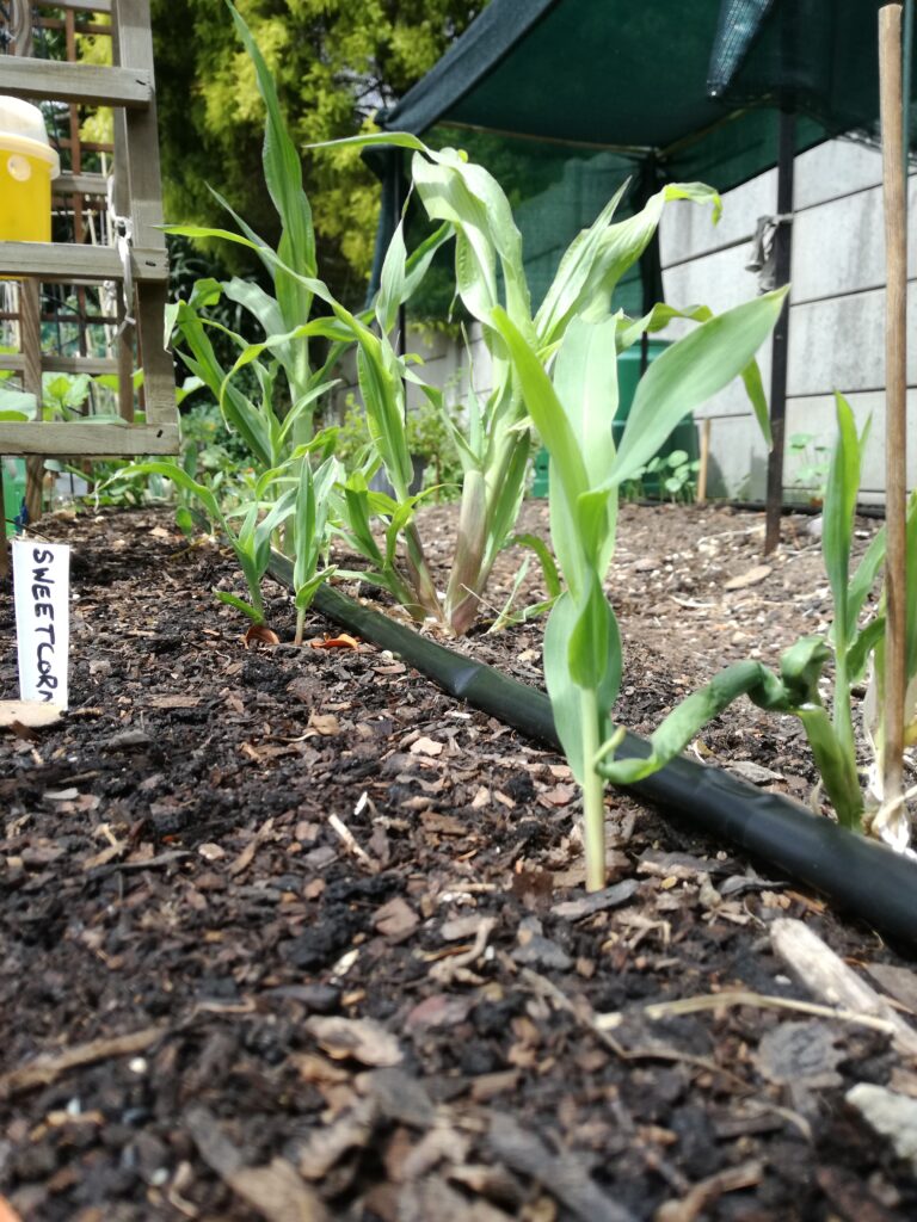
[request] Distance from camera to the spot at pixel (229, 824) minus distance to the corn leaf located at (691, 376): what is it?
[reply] 77 mm
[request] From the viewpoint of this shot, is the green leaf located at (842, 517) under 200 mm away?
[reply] no
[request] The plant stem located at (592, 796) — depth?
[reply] 421 mm
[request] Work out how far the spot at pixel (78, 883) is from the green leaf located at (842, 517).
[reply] 276 mm
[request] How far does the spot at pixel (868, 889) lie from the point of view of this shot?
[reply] 405 mm
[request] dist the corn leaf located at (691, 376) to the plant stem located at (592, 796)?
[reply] 137 mm
